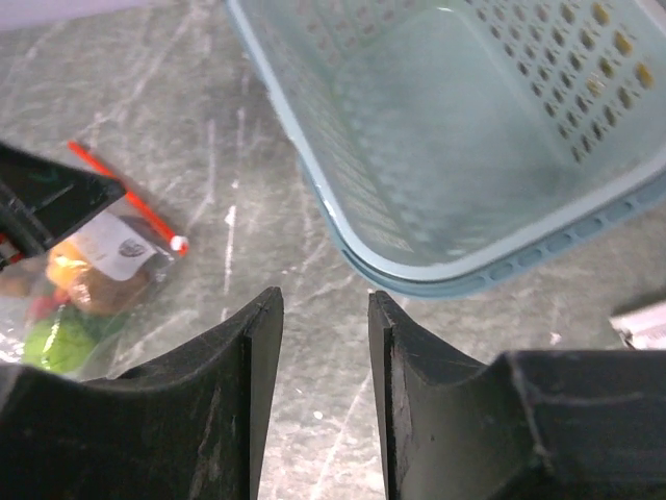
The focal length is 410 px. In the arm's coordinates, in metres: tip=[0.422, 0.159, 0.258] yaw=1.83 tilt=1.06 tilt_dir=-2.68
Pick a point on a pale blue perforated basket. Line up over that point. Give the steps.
Pale blue perforated basket: pixel (472, 135)
Where the gripper would land: (425, 301)
Error right in the image ≈ 0.048 m
Error up in the image ≈ 0.155 m
Image right, in the arm's axes = (cos(yaw), sin(yaw)) = (cos(1.83), sin(1.83)) = (-0.256, 0.967)
Image up, in the arm's axes = (-sin(yaw), cos(yaw)) = (-0.967, -0.256)
Move = error right · image right + error up · image up = 0.048 · (-0.256, 0.967) + 0.155 · (-0.967, -0.256) = (-0.162, 0.007) m
Goal = tip + move = (0.422, 0.159) + (-0.162, 0.007) = (0.260, 0.166) m
Distance to move = √((-0.162)² + 0.007²) = 0.162 m
Lined up already (within 0.02 m)? 0.162 ≥ 0.02, so no
